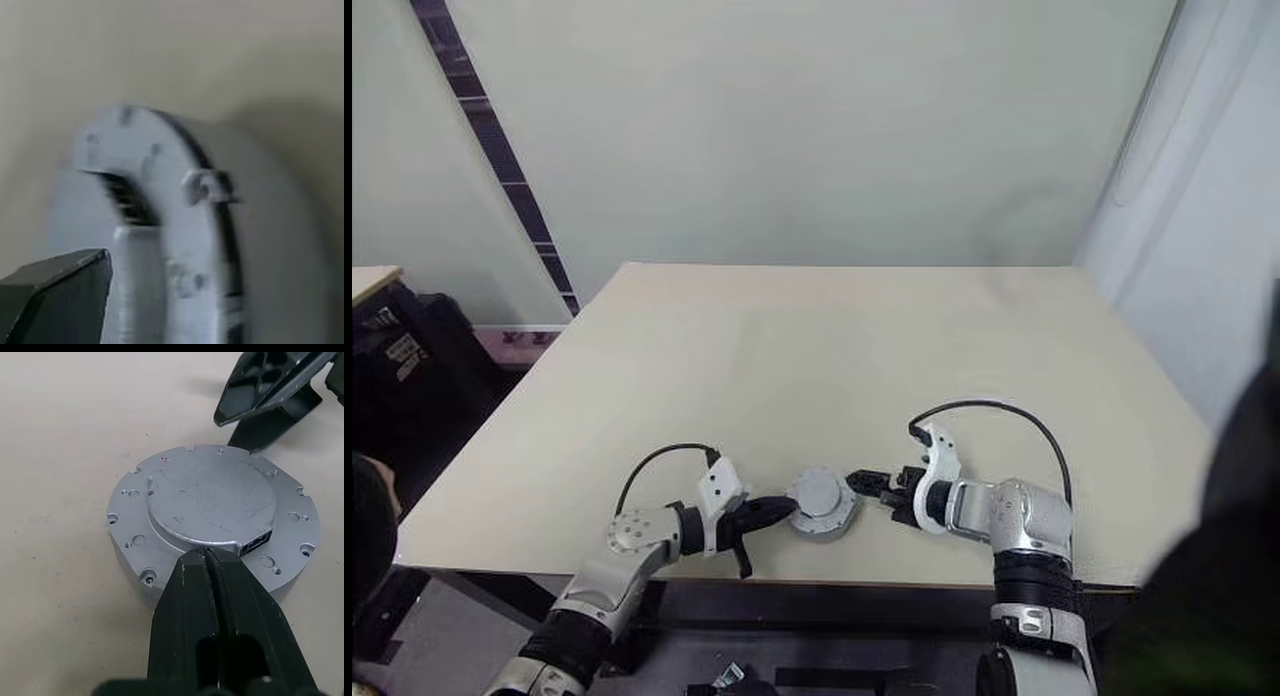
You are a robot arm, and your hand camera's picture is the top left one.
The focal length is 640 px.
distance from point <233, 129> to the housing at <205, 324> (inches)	2
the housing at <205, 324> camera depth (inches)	4
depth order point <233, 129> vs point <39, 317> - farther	point <233, 129>
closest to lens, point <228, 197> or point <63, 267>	point <63, 267>
